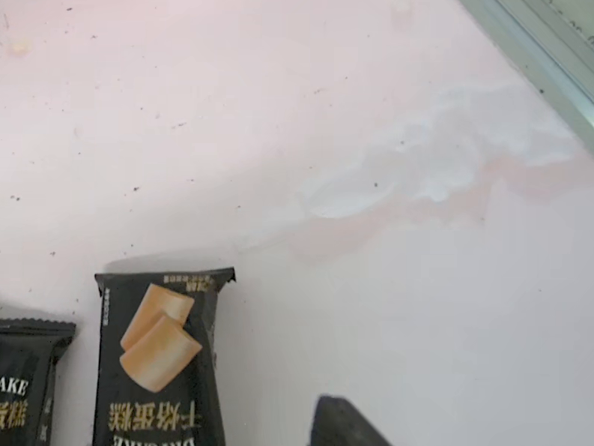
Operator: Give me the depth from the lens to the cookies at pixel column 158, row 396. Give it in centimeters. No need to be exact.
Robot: The camera is 17 centimeters from the cookies at pixel column 158, row 396.
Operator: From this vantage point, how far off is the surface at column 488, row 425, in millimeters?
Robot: It's about 197 millimeters away.
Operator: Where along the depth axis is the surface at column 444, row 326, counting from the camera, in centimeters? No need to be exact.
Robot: Roughly 21 centimeters.
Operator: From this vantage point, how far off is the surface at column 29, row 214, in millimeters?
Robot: Approximately 200 millimeters.
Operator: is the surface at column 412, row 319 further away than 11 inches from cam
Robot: no
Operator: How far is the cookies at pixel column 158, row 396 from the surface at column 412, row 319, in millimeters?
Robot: It's about 94 millimeters.
